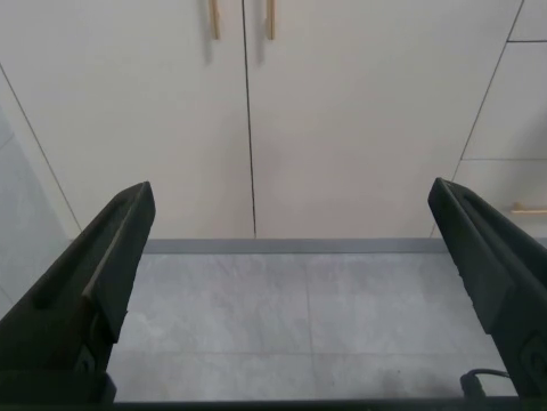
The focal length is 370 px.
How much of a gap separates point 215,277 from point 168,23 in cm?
60.4

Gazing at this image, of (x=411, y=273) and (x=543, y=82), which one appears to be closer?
(x=543, y=82)

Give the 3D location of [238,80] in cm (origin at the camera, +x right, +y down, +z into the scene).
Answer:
(-5.9, -21.3, 62.6)

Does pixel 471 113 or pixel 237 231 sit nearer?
pixel 471 113

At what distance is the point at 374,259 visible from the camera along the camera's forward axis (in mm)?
989

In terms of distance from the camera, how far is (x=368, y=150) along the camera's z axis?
0.732 metres

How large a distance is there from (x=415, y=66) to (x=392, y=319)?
22.12 inches

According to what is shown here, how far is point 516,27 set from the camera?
0.581 m

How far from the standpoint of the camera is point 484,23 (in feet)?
1.887

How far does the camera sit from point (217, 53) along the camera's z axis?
23.37 inches

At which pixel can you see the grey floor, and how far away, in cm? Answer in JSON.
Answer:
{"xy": [268, 308], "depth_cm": 88.9}

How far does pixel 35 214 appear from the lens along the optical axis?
0.736 meters

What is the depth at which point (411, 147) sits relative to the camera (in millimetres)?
730

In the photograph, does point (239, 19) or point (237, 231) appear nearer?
point (239, 19)

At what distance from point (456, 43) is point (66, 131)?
697 millimetres

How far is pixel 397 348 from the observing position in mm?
819

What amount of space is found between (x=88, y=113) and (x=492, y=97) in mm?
728

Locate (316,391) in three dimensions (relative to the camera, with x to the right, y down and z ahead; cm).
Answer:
(8.8, 38.0, 75.0)
